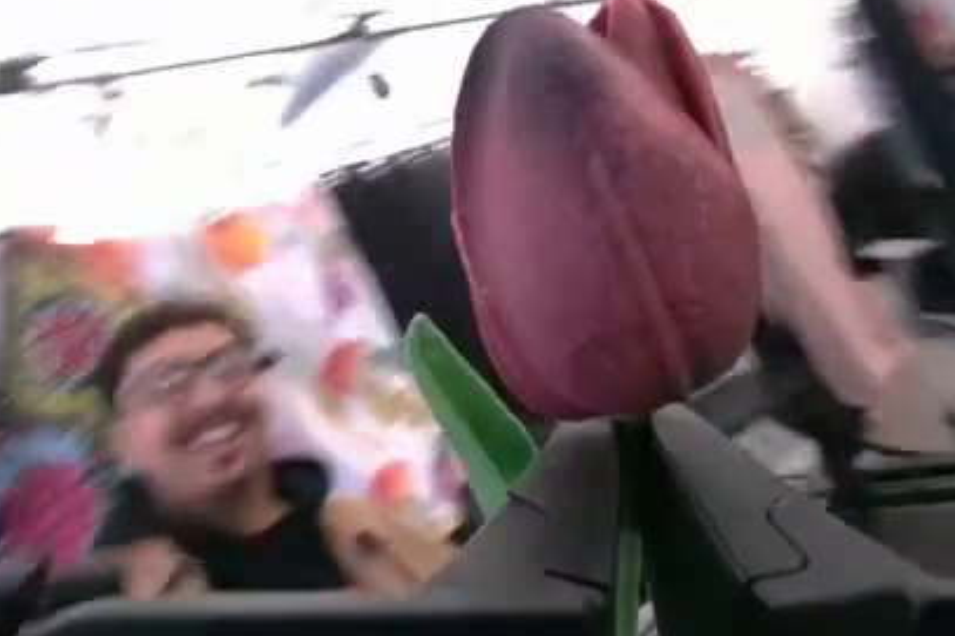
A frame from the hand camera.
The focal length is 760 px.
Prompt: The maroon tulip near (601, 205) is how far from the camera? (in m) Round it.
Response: Maybe 0.09 meters.

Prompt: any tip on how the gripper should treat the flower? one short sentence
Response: Grip the stem lightly and keep the jaws from squeezing the petals.

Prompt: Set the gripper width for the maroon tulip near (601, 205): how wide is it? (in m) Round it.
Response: 0.04 meters, roughly.

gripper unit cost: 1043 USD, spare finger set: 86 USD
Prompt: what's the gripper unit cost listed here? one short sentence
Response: The gripper unit costs 1043 USD.

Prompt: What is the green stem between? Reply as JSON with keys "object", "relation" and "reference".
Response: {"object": "green stem", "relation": "between", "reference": "gripper jaws"}

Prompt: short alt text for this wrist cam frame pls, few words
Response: Gripper holding a tulip, smiling man behind

